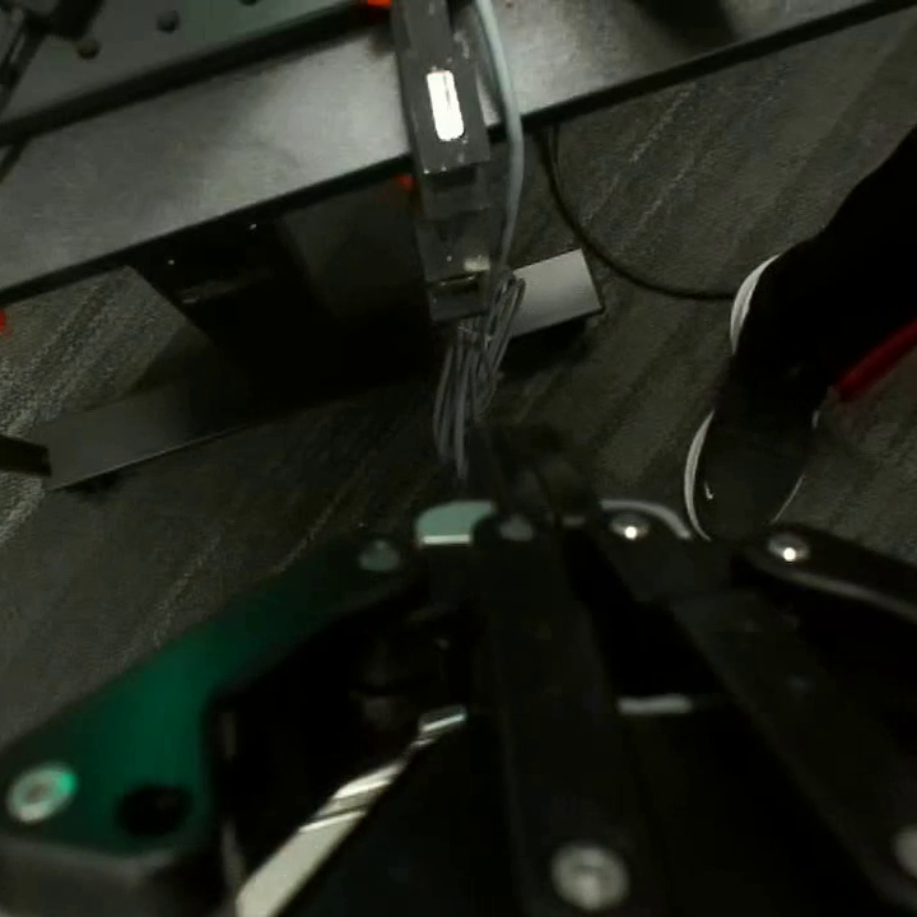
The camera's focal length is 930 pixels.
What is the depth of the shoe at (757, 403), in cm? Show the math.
Real size ≈ 10.0 cm
Edges: (719, 392), (816, 421)
Apparent size = √((816 − 719)² + (421 − 392)²) = 101 px
Distance = focal length × real size / apparent size = 930 × 10.0 / 101 = 92.1 cm
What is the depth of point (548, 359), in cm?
104.8
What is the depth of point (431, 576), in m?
0.121
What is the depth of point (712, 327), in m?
1.037
